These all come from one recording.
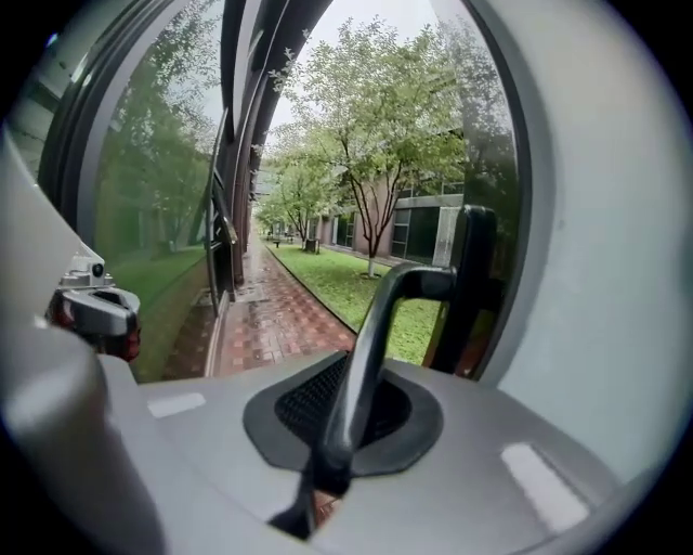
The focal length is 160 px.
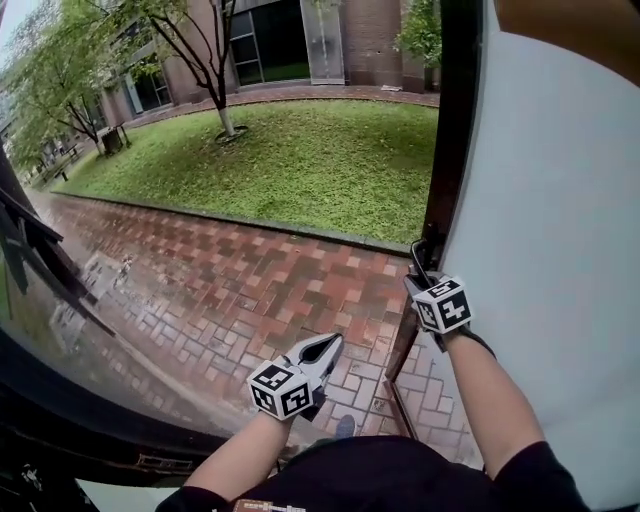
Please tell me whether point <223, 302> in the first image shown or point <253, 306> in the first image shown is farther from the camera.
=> When point <223, 302> in the first image shown and point <253, 306> in the first image shown are compared by camera distance, the farther is point <253, 306> in the first image shown.
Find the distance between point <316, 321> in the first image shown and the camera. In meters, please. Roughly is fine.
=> Point <316, 321> in the first image shown lies at roughly 2.3 metres from the camera.
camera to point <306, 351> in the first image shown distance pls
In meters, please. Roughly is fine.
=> Point <306, 351> in the first image shown appears at a camera distance of 1.7 metres.
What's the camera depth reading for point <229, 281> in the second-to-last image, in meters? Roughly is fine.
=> Point <229, 281> in the second-to-last image is at a depth of 2.4 metres.
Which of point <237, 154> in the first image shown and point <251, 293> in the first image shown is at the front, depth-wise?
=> Between point <237, 154> in the first image shown and point <251, 293> in the first image shown, the lens is nearest to point <237, 154> in the first image shown.
